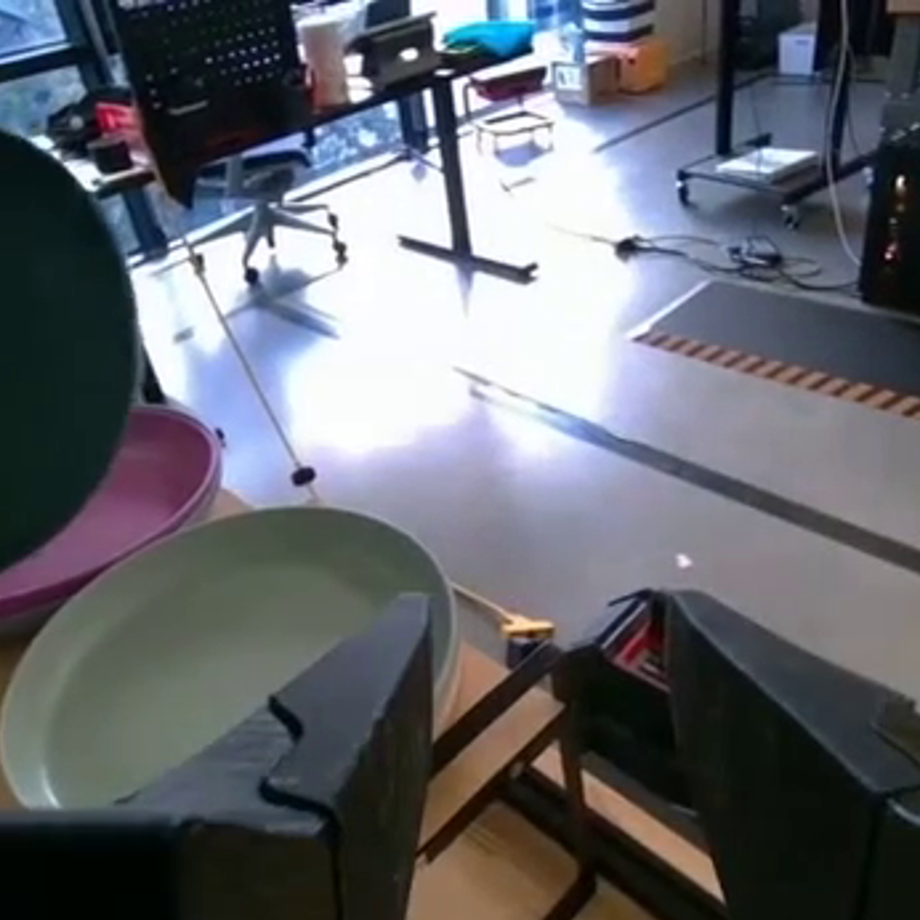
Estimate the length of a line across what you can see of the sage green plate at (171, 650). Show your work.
Physical size ≈ 18.7 cm
Edges: (5, 702), (449, 590)
Size in pixels = √((449 − 5)² + (702 − 590)²) = 458 px
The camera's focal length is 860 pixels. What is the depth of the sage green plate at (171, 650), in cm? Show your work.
Distance from the camera = focal length × physical size / size in pixels = 860 × 18.7 / 458 = 35.1 cm
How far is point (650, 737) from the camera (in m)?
1.163
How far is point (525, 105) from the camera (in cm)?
526.1
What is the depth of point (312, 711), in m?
0.072
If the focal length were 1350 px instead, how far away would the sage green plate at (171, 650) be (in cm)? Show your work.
Distance from the camera = focal length × physical size / size in pixels = 1350 × 18.7 / 458 = 55.1 cm
